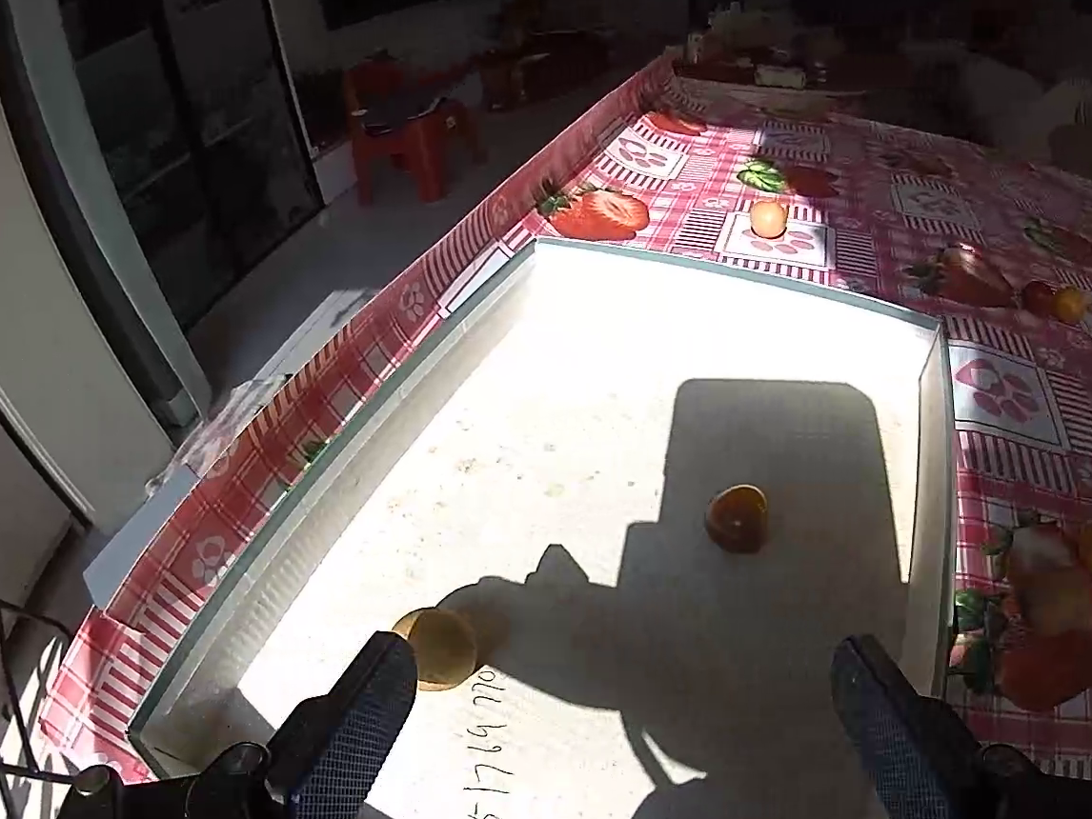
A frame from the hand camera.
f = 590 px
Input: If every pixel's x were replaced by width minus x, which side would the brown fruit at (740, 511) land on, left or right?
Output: left
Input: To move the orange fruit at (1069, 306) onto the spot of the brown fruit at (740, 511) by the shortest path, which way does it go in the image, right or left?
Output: left
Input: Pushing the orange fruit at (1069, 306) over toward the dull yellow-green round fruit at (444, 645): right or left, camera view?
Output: left
